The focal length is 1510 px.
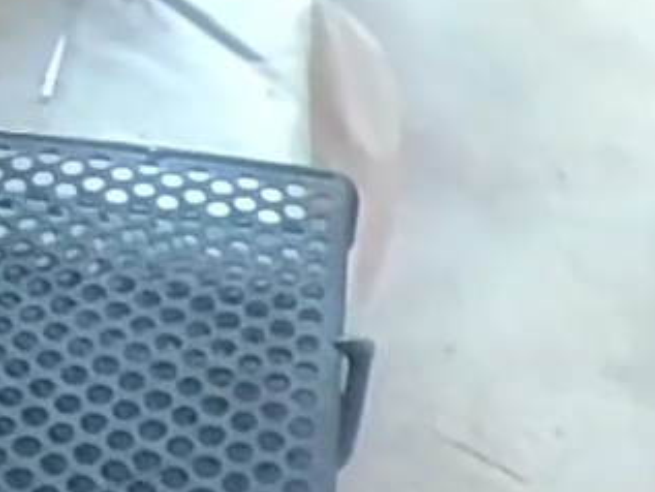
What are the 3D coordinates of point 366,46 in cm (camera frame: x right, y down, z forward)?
(2.2, -11.4, 86.5)

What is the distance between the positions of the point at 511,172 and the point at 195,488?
1231 millimetres

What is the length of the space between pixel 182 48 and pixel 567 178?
3.202 ft

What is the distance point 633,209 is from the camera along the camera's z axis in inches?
63.42

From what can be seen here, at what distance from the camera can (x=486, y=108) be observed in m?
1.721

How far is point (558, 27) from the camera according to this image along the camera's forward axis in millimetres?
1883

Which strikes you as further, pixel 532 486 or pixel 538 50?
pixel 538 50

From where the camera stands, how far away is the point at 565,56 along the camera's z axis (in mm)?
1837

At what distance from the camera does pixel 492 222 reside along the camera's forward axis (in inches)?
60.22

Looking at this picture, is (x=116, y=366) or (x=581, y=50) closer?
(x=116, y=366)

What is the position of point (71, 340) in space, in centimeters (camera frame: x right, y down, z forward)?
(-8.1, 3.0, 47.5)

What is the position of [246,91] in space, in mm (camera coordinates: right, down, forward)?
(-37, -70, 690)

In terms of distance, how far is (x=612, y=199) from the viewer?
5.318 ft

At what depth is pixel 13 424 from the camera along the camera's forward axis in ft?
1.465

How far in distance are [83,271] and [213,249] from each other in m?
0.045

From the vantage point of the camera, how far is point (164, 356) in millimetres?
474

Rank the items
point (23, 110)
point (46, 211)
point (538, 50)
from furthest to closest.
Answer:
point (538, 50) → point (23, 110) → point (46, 211)

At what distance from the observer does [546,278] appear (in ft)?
4.799

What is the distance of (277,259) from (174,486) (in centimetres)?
10.3

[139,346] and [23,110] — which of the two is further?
[23,110]

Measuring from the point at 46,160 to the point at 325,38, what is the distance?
10.11 inches

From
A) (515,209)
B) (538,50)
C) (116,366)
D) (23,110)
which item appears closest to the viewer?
(116,366)

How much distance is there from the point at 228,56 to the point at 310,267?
9.02 inches
